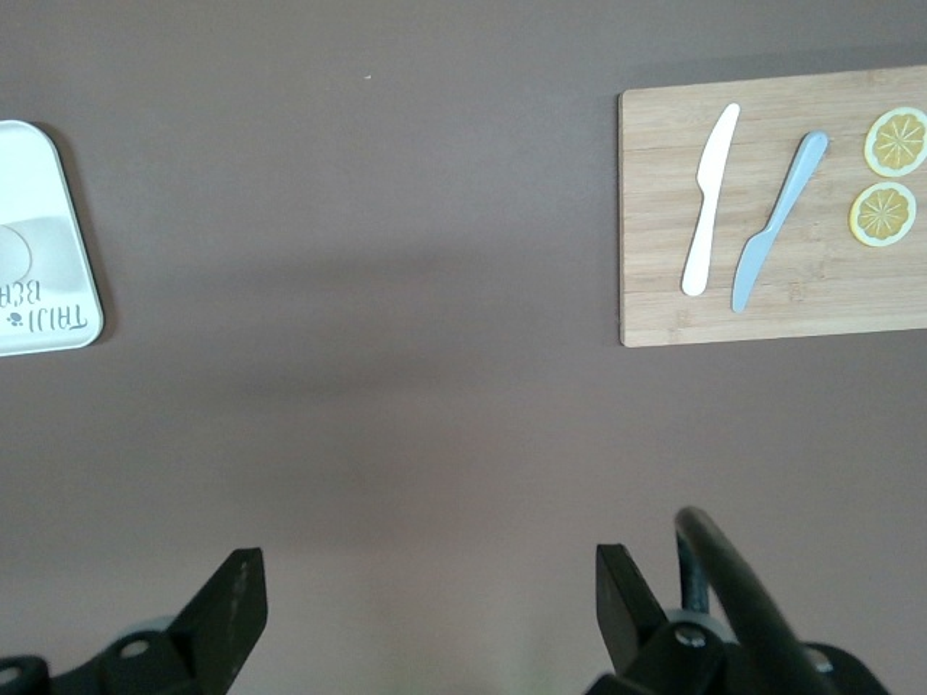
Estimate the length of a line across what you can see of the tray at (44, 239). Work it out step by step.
True size ≈ 20.8 cm
Edges: (52, 142), (52, 351)
Size in the image = 351 − 142 = 209 px
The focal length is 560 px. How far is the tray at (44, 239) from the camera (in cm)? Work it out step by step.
Depth = focal length × true size / size in the image = 560 × 20.8 / 209 = 55.7 cm
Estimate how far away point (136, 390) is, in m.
0.59
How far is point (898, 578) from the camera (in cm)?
62.4
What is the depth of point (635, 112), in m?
0.50
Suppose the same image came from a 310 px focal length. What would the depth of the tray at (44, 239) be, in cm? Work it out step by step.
Depth = focal length × true size / size in the image = 310 × 20.8 / 209 = 30.9 cm
